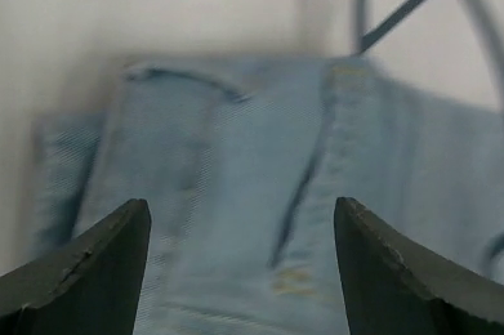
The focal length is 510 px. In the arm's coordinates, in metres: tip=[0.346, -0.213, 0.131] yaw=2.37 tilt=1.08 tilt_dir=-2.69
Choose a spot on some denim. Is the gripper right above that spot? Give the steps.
Denim: pixel (255, 159)
Going straight down, the gripper lands at: (113, 201)
Offset right in the picture ≈ 0.067 m
Offset up in the picture ≈ 0.021 m
Picture right, in the arm's axes = (cos(yaw), sin(yaw)) = (cos(2.37), sin(2.37)) = (-0.717, 0.697)
Picture up, in the arm's axes = (-sin(yaw), cos(yaw)) = (-0.697, -0.717)
Move = offset right × picture right + offset up × picture up = 0.067 × (-0.717, 0.697) + 0.021 × (-0.697, -0.717) = (-0.063, 0.032) m
Goal = tip + move = (0.346, -0.213) + (-0.063, 0.032) = (0.283, -0.181) m
Distance to move = √((-0.063)² + 0.032²) = 0.071 m
Lined up (within 0.02 m)? 0.071 ≥ 0.02, so no
